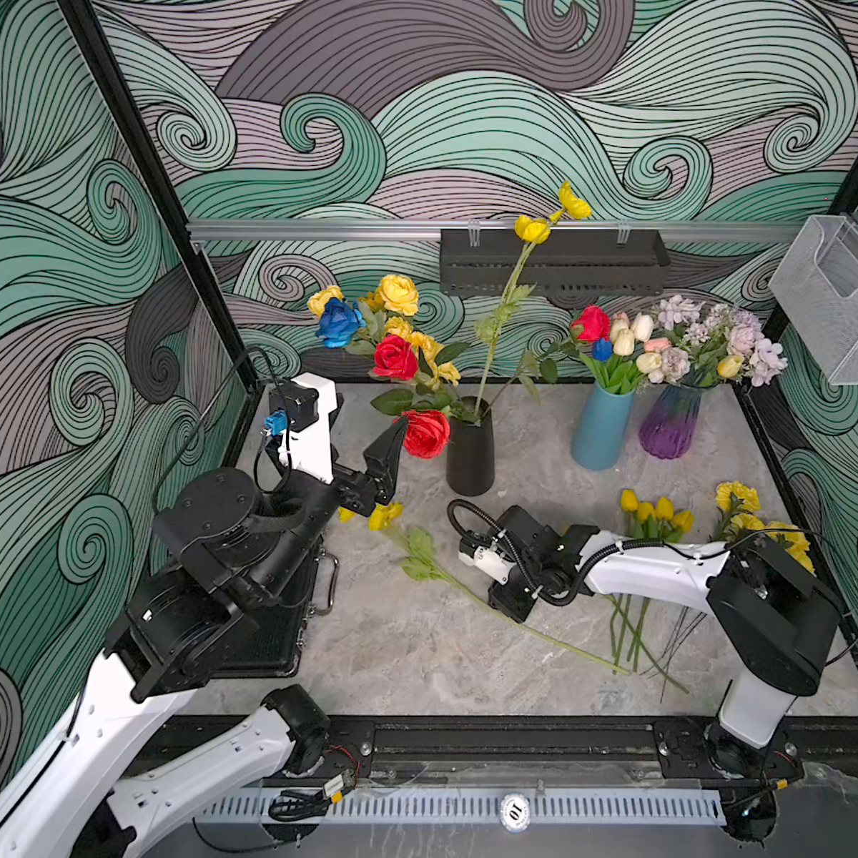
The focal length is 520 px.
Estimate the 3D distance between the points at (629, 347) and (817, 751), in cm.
66.2
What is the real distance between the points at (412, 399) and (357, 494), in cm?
31.3
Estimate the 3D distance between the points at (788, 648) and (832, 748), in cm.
48.8
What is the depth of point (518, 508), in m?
0.718
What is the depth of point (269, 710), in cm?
64.4
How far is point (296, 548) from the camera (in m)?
0.438
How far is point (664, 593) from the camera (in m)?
0.549
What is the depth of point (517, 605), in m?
0.779
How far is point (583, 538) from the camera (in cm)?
65.1
